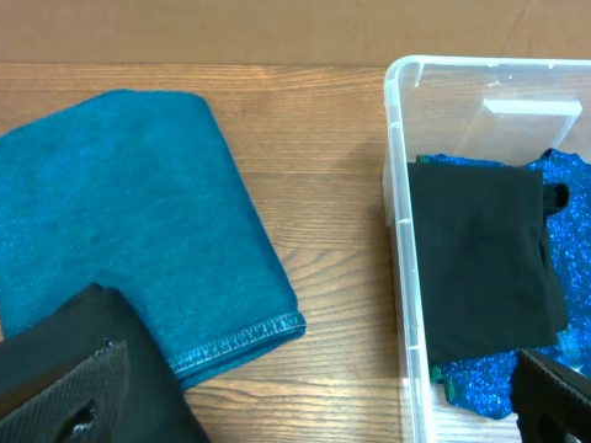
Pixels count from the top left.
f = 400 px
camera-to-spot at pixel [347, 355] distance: 34.9 cm
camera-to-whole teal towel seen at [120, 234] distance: 35.1 cm
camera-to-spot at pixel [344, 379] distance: 34.0 cm
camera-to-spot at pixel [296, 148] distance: 45.4 cm
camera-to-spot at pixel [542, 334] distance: 29.4 cm
